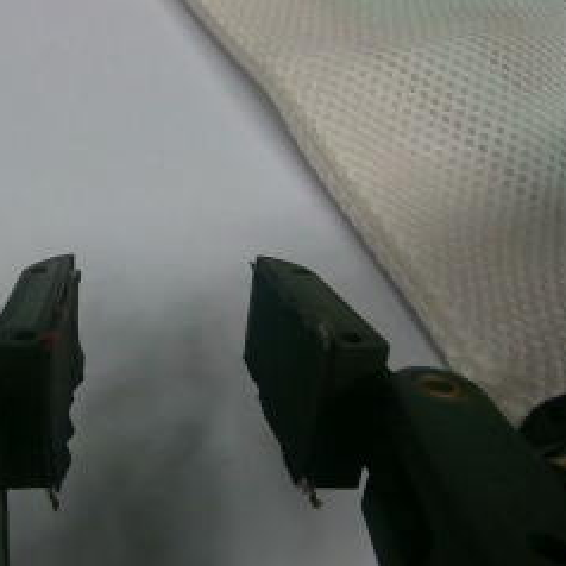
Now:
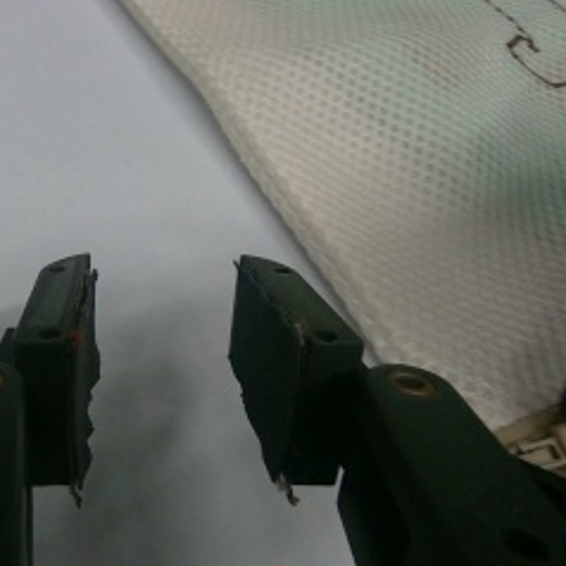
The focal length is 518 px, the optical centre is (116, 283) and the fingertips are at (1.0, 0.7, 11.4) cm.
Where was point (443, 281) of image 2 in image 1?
[521, 291]
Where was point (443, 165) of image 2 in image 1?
[523, 170]
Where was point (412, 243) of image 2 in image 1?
[489, 251]
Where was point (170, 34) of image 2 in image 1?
[236, 34]
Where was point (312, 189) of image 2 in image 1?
[383, 192]
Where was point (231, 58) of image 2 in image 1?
[301, 58]
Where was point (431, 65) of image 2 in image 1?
[511, 66]
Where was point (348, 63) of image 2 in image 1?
[422, 63]
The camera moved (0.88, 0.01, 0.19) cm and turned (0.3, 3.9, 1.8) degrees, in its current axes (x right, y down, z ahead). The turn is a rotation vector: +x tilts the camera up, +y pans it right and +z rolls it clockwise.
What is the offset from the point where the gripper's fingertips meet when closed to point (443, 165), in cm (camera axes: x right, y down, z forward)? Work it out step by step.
In image 1: (523, 170)
Lens distortion: small
With the camera's turn undone = (523, 170) rotated by (-0.3, -3.9, -1.8) degrees = (465, 167)
Disparity in x = 465 - 443 = 22 px
Pixels from centre = 465 - 116 = 349 px
Depth = (focal length * move right - pixels from centre * move ahead) / disparity = (518 * 0.88 - 349 * 0.19) / 22 = (455.84 - 66.31) / 22 = 389.53 / 22 = 17.7 cm
Right of the camera = (x - centre x) * depth / focal length = (443 - 116) * 17.7 / 518 = 11.2 cm
Down from the camera = (y - centre y) * depth / focal length = (165 - 283) * 17.7 / 518 = -4.0 cm
Offset = (right, down, depth) - fingertips = (11.2, -4.0, 17.7) - (1.0, 0.7, 11.4) = (10.2, -4.7, 6.3) cm
Would the fingertips close on that exact spot? no
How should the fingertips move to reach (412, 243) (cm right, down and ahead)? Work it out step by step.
In image 1: (489, 251)
Lens distortion: small
With the camera's turn undone = (489, 251) rotated by (-0.3, -3.9, -1.8) degrees = (437, 244)
Disparity in x = 437 - 412 = 25 px
Pixels from centre = 437 - 116 = 321 px
Depth = (focal length * move right - pixels from centre * move ahead) / disparity = (518 * 0.88 - 321 * 0.19) / 25 = (455.84 - 60.99) / 25 = 394.85 / 25 = 15.8 cm
Right of the camera = (x - centre x) * depth / focal length = (412 - 116) * 15.8 / 518 = 9.0 cm
Down from the camera = (y - centre y) * depth / focal length = (243 - 283) * 15.8 / 518 = -1.2 cm
Offset = (right, down, depth) - fingertips = (9.0, -1.2, 15.8) - (1.0, 0.7, 11.4) = (8.0, -1.9, 4.4) cm
Would the fingertips close on that exact spot? no
